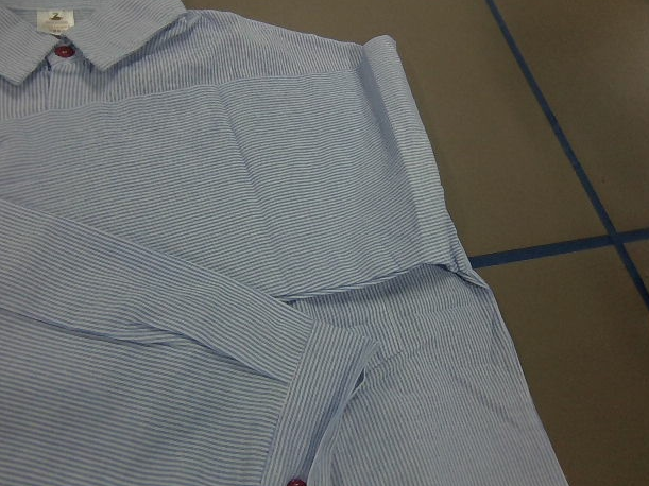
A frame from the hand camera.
<question>What's nearer the camera in this picture, the point at (253, 117) or the point at (598, 190)?</question>
<answer>The point at (253, 117)</answer>
<question>What's nearer the camera in this picture, the point at (456, 89) or the point at (617, 317)?</question>
<answer>The point at (617, 317)</answer>
<question>What's nearer the camera in this picture, the point at (198, 411) or the point at (294, 174)?</question>
<answer>The point at (198, 411)</answer>
